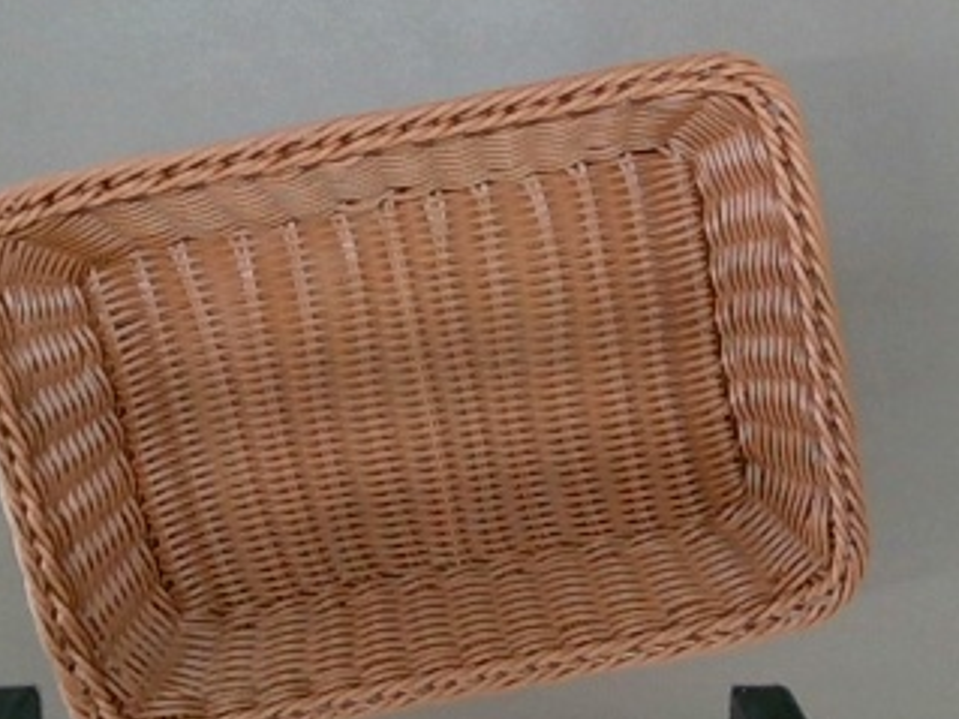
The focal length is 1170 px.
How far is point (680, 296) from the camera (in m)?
0.49
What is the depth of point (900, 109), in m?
0.49
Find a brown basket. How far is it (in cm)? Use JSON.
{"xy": [437, 401], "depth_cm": 49.7}
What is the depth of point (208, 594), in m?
0.51
